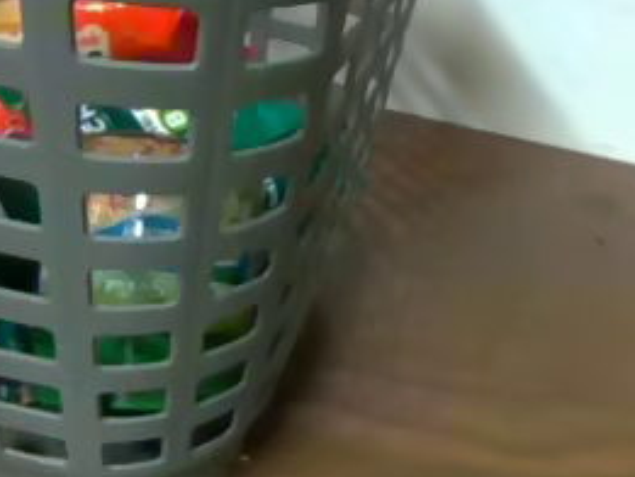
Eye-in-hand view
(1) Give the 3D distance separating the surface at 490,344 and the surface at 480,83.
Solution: Straight line: 0.273 metres.
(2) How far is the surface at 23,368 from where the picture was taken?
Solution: Estimated at 0.229 metres.
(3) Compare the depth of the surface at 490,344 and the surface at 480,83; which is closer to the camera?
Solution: It's the surface at 490,344.
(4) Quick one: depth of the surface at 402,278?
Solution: I'd estimate 0.434 metres.
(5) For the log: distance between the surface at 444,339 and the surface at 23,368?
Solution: Best guess: 0.219 metres.
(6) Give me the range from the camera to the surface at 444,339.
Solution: Close to 0.394 metres.
